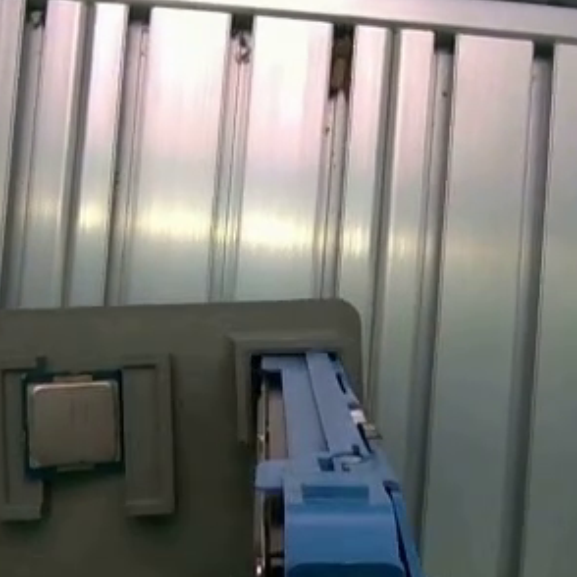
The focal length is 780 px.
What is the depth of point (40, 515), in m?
0.28
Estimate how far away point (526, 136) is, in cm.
30.9
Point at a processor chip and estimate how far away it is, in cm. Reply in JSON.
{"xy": [73, 420], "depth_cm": 28.0}
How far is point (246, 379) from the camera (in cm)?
27.2
